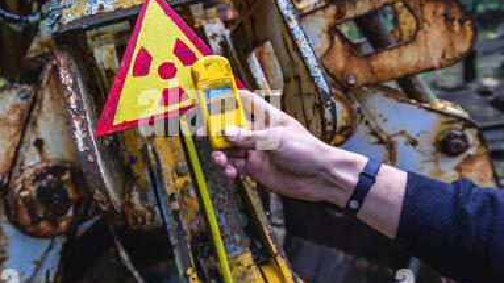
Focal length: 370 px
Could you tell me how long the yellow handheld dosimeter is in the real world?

10.7 cm

